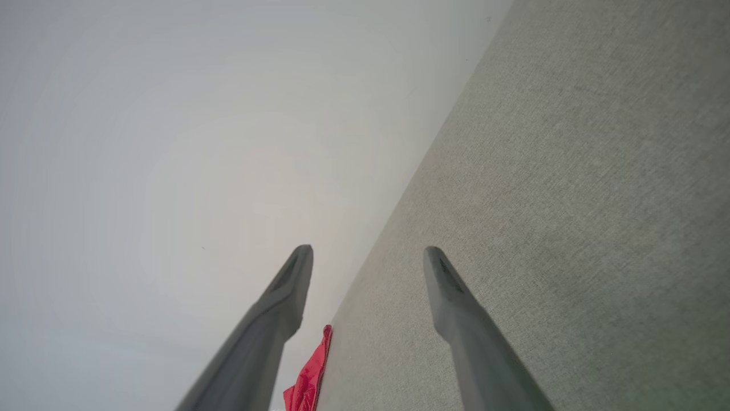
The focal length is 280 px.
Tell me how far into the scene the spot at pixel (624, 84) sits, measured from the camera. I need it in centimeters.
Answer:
Around 13.7 cm
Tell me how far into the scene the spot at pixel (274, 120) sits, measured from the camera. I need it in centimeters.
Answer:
Around 51.0 cm
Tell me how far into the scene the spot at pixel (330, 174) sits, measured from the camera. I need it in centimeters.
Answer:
Around 57.0 cm
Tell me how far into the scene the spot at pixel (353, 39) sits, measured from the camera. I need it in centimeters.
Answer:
Around 44.1 cm
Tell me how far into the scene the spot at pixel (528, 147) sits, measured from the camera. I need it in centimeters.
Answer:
Around 19.0 cm
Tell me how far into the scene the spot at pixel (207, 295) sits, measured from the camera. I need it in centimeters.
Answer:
Around 76.4 cm
